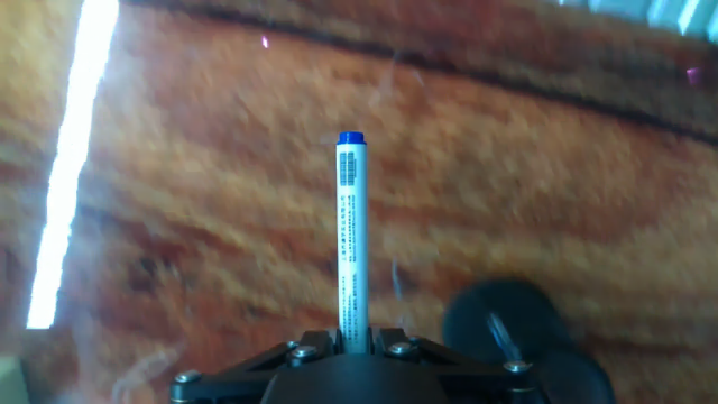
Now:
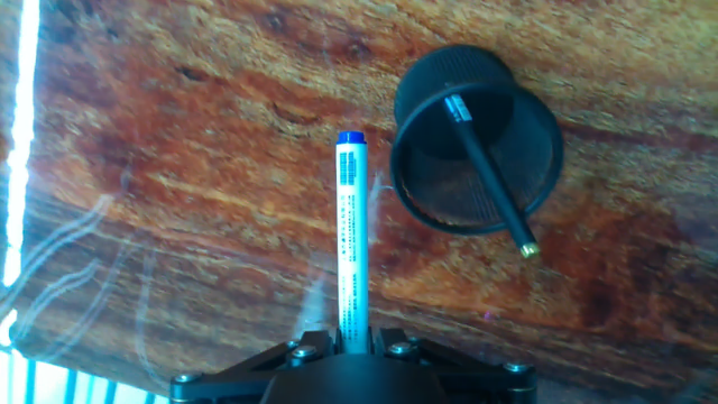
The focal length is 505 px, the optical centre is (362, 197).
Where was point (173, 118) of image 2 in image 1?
[239, 354]
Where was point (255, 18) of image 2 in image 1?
[316, 267]
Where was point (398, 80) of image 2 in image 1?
[447, 311]
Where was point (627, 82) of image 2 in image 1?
[662, 305]
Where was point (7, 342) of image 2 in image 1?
out of view
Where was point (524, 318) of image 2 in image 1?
out of view
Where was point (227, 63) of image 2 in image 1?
[290, 304]
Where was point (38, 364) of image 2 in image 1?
out of view
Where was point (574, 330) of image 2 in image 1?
out of view
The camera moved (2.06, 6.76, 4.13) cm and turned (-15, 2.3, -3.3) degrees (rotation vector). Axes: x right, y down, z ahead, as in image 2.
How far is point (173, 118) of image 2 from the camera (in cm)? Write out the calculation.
Same point in image 1: (239, 354)
Lens distortion: small
With the camera's turn undone = (239, 354) rotated by (15, -2.3, 3.3) degrees = (218, 210)
Disparity in y = 210 - 118 = 92 px
Pixels from centre = 210 - 197 = 13 px
Depth = (focal length · move down - pixels from centre · move ahead) / disparity = (505 · 6.76 - 13 · 4.13) / 92 = (3413.8 - 53.69) / 92 = 3360.11 / 92 = 36.5 cm
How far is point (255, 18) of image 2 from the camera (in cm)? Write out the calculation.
Same point in image 1: (316, 267)
Lens distortion: small
With the camera's turn undone = (316, 267) rotated by (15, -2.3, 3.3) degrees = (295, 131)
Disparity in y = 131 - 18 = 113 px
Pixels from centre = 131 - 197 = -66 px
Depth = (focal length · move down - pixels from centre · move ahead) / disparity = (505 · 6.76 - (-66) · 4.13) / 113 = (3413.8 - (-272.58)) / 113 = 3686.38 / 113 = 32.6 cm
